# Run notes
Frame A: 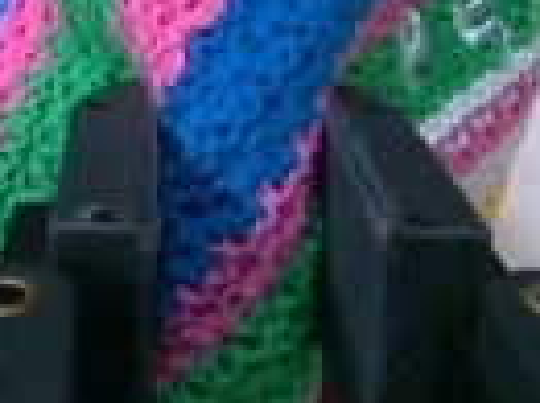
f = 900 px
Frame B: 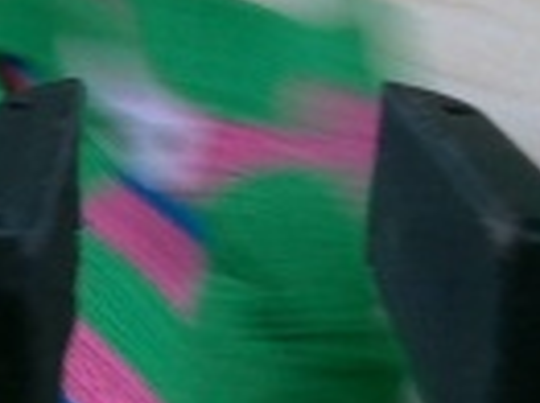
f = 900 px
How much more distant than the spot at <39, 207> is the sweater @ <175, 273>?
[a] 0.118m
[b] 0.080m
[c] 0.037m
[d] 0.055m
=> [a]
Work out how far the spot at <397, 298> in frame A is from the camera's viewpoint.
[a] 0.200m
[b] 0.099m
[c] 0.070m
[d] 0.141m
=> [c]
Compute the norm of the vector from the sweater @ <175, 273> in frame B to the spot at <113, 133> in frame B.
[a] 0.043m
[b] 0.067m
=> [a]
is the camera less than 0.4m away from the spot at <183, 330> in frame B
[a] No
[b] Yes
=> [b]
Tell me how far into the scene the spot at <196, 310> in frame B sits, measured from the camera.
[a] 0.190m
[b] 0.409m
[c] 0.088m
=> [a]
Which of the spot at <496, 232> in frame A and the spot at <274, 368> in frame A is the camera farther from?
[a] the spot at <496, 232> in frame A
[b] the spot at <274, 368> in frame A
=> [a]
